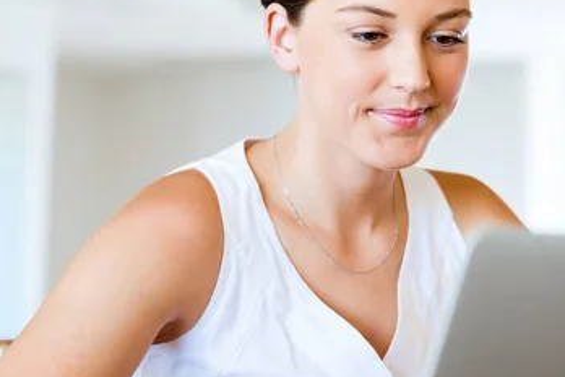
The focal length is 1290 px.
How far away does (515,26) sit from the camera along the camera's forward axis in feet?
25.5

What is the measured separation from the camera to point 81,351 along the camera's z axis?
1039 mm

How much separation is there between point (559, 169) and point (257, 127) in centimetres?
217

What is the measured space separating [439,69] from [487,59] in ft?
24.9

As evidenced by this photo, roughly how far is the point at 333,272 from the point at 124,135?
28.6ft

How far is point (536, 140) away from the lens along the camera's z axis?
8.68m

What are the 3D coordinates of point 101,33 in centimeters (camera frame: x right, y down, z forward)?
(-116, -99, 827)

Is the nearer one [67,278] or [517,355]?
[517,355]

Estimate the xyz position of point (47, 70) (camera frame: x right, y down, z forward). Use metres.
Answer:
(-1.33, -0.67, 7.29)

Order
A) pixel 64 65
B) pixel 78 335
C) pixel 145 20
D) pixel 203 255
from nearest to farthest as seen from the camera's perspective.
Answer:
pixel 78 335, pixel 203 255, pixel 145 20, pixel 64 65

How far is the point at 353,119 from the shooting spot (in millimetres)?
1234

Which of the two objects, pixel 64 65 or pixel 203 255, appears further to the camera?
pixel 64 65

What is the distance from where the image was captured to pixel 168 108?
9.82 metres

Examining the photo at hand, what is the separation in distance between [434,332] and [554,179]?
7611mm

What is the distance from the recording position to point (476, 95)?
29.0 feet

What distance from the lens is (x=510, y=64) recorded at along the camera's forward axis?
8749mm

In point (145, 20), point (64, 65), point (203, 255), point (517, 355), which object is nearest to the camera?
point (517, 355)

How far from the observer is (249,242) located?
1.32 m

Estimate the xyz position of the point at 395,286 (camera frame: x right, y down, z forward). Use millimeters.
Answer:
(124, 108, 1414)

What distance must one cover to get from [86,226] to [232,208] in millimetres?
8645

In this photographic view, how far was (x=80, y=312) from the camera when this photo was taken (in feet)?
3.48

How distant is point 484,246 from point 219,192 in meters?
0.76

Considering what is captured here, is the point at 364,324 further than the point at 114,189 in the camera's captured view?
No
